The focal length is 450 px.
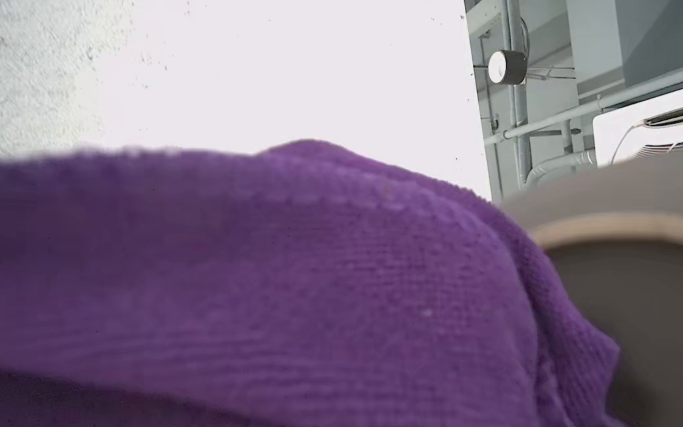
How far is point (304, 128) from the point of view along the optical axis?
671 mm

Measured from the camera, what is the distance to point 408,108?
0.689 m

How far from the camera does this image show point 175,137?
2.127 feet

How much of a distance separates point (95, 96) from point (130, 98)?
37 mm

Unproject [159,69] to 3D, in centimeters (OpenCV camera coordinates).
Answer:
(-22.7, -17.7, 64.0)

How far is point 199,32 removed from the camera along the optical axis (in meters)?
0.645

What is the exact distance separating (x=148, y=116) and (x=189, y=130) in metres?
0.050

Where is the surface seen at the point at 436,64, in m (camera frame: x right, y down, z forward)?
(0.157, -0.224, 0.695)

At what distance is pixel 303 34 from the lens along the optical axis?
66.3 centimetres

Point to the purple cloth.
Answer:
(195, 339)

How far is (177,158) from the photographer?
0.066 m

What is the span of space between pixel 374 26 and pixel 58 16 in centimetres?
39.4

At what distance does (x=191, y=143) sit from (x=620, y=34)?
5.256 feet

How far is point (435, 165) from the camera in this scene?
69.9 cm

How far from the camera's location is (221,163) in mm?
66
